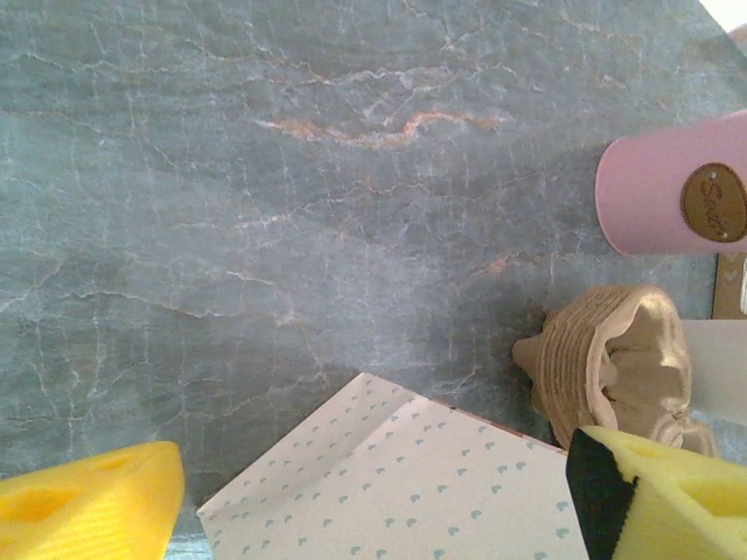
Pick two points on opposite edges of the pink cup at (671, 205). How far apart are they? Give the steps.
Actual size ≈ 9.7 cm
Edges: (670, 127), (672, 252)
Size in the image = √((672 − 670)² + (252 − 127)²) = 125 px
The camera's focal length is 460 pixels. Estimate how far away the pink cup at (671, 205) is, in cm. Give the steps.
Depth = focal length × actual size / size in the image = 460 × 9.7 / 125 = 35.7 cm
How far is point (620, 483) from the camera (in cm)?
7.4
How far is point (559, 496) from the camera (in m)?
0.135
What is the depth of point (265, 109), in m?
0.236
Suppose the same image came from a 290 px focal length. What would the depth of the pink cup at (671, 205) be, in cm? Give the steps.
Depth = focal length × actual size / size in the image = 290 × 9.7 / 125 = 22.5 cm
